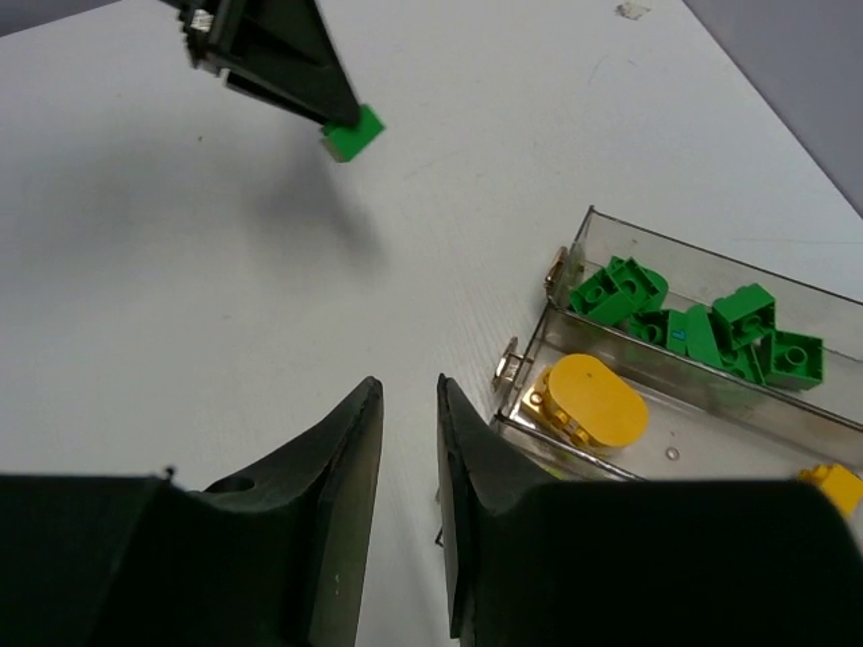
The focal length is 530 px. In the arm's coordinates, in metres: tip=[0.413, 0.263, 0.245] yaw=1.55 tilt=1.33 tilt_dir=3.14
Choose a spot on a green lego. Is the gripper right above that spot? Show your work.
Green lego: at (343, 140)
Going straight down, the gripper lands at: (445, 500)
Gap right in the picture ≈ -0.055 m
Gap up in the picture ≈ 0.188 m
Picture right, in the arm's axes = (cos(yaw), sin(yaw)) = (cos(1.55), sin(1.55)) = (0.021, 1.000)
Picture up, in the arm's axes = (-sin(yaw), cos(yaw)) = (-1.000, 0.021)
Move = gap right × picture right + gap up × picture up = -0.055 × (0.021, 1.000) + 0.188 × (-1.000, 0.021) = (-0.189, -0.051) m
New position = tip + move = (0.413, 0.263) + (-0.189, -0.051) = (0.224, 0.212) m
Distance to move = √((-0.189)² + (-0.051)²) = 0.196 m
Lined up (within 0.02 m)? 0.196 ≥ 0.02, so no
